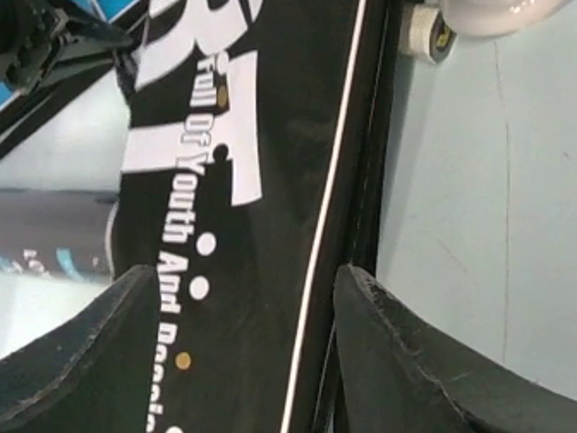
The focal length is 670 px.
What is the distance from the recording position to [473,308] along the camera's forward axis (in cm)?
30.9

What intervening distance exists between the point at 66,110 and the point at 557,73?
15.61 inches

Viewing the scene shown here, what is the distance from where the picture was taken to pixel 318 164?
0.31 m

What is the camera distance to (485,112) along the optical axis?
329 mm

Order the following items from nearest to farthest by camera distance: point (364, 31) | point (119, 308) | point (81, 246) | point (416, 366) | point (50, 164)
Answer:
point (416, 366) < point (119, 308) < point (364, 31) < point (81, 246) < point (50, 164)

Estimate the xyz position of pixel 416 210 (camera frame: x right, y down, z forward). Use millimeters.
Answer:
(65, -4, 337)

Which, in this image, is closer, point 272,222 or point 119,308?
point 119,308

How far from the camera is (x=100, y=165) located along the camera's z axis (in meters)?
0.50

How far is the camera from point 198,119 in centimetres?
37.6

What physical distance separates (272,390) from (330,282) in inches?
2.30

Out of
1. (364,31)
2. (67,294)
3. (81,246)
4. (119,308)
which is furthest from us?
(67,294)

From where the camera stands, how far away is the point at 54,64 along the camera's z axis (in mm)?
449

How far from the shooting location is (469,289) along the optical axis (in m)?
0.31

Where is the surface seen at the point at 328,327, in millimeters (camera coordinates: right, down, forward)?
(19, 52, 319)

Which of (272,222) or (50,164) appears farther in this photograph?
(50,164)

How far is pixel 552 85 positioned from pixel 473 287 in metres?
0.10

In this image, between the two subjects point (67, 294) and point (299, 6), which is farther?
point (67, 294)

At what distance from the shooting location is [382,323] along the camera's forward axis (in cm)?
10.2

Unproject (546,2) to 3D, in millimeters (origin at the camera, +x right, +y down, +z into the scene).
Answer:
(128, -106, 326)

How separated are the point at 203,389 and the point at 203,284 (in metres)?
0.05

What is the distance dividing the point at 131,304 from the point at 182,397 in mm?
250

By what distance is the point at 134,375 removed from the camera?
0.366 ft
